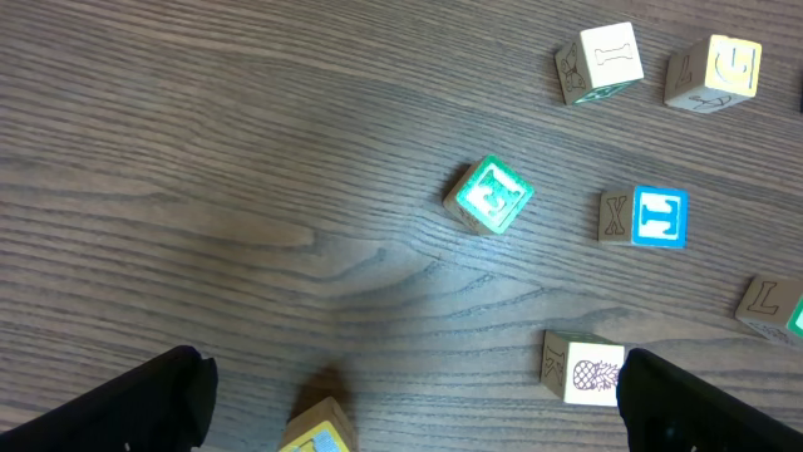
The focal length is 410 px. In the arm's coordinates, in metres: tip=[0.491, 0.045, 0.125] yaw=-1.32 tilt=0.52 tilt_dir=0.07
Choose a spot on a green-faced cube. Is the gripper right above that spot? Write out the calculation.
Green-faced cube: at (489, 196)
Where the gripper would land: (375, 301)
Error right in the picture ≈ 0.054 m
Error up in the picture ≈ 0.055 m
Picture right, in the arm's axes = (cos(yaw), sin(yaw)) = (cos(-1.32), sin(-1.32)) = (0.248, -0.969)
Picture up, in the arm's axes = (-sin(yaw), cos(yaw)) = (0.969, 0.248)
Move = error right · picture right + error up · picture up = 0.054 · (0.248, -0.969) + 0.055 · (0.969, 0.248) = (0.067, -0.039) m
New position = tip + move = (0.491, 0.045) + (0.067, -0.039) = (0.558, 0.006) m
Length of the move = √(0.067² + (-0.039)²) = 0.078 m
Lined up (within 0.02 m)? 0.078 ≥ 0.02, so no
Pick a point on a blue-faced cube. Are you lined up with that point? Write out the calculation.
Blue-faced cube: at (643, 211)
Where the gripper would land: (375, 301)
Error right in the picture ≈ 0.136 m
Error up in the picture ≈ 0.050 m
Picture right, in the arm's axes = (cos(yaw), sin(yaw)) = (cos(-1.32), sin(-1.32)) = (0.248, -0.969)
Picture up, in the arm's axes = (-sin(yaw), cos(yaw)) = (0.969, 0.248)
Move = error right · picture right + error up · picture up = 0.136 · (0.248, -0.969) + 0.050 · (0.969, 0.248) = (0.082, -0.119) m
New position = tip + move = (0.491, 0.045) + (0.082, -0.119) = (0.573, -0.074) m
Length of the move = √(0.082² + (-0.119)²) = 0.145 m
Lined up (within 0.02 m)? 0.145 ≥ 0.02, so no
